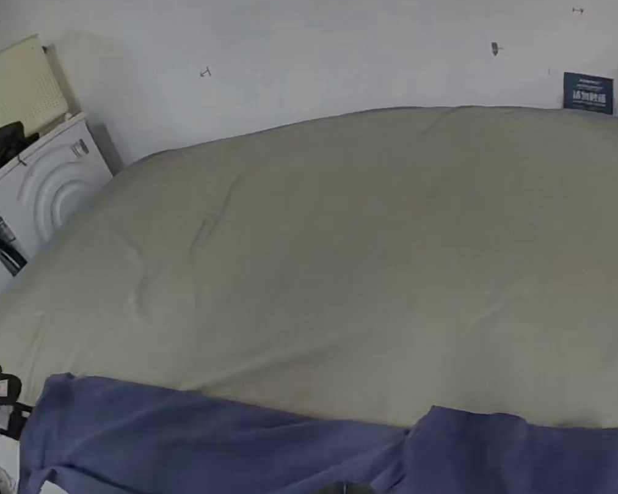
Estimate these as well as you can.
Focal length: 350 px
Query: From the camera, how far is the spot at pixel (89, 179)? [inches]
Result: Close to 53.3 in.
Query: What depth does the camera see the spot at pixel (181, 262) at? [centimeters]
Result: 55.5 cm, roughly.
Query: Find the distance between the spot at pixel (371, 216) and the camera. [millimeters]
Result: Somewhere near 509 mm.
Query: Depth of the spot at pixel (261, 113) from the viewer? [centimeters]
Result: The spot at pixel (261, 113) sits about 125.4 cm away.
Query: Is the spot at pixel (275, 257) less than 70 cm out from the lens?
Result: yes
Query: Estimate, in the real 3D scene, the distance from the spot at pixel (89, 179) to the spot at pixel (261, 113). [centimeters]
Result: It comes to 79.8 cm.
